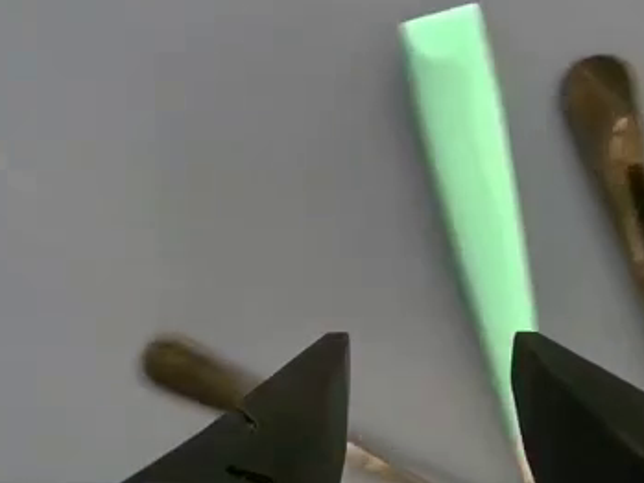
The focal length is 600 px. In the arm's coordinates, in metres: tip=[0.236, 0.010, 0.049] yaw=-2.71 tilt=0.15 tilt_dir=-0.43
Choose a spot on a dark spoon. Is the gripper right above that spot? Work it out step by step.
Dark spoon: at (626, 174)
Going straight down, the gripper lands at: (450, 276)
Gap right in the image ≈ 0.046 m
Gap up in the image ≈ 0.031 m
Image right, in the arm's axes = (cos(yaw), sin(yaw)) = (cos(-2.71), sin(-2.71)) = (-0.908, -0.418)
Image up, in the arm's axes = (-sin(yaw), cos(yaw)) = (0.418, -0.908)
Move = gap right * image right + gap up * image up = 0.046 * (-0.908, -0.418) + 0.031 * (0.418, -0.908) = (-0.029, -0.047) m
Goal = tip + move = (0.236, 0.010) + (-0.029, -0.047) = (0.207, -0.037) m
Length of the move = sqrt((-0.029)^2 + (-0.047)^2) = 0.055 m
Lined up (within 0.02 m)? 0.055 >= 0.02, so no
